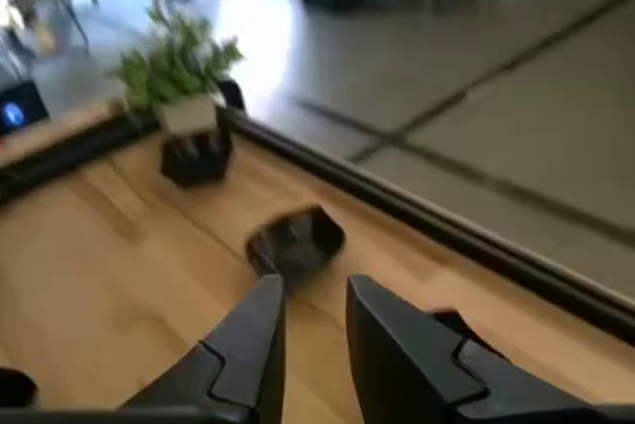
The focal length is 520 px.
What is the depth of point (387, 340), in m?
0.081
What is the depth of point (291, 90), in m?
2.783
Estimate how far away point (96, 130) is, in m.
0.732
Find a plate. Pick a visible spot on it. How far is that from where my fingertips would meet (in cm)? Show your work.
Where the fingertips would meet: pixel (329, 302), depth ≈ 10.9 cm
Plate: pixel (296, 242), depth ≈ 47.2 cm
Ahead = object depth - fingertip depth = 47.2 - 10.9 = 36.3 cm
Right of the fingertips ≈ 0.6 cm
Down from the fingertips ≈ 0.7 cm
Straight-line distance = √(ahead² + right² + down²) = √(36.3² + 0.6² + 0.7²) = 36.3 cm
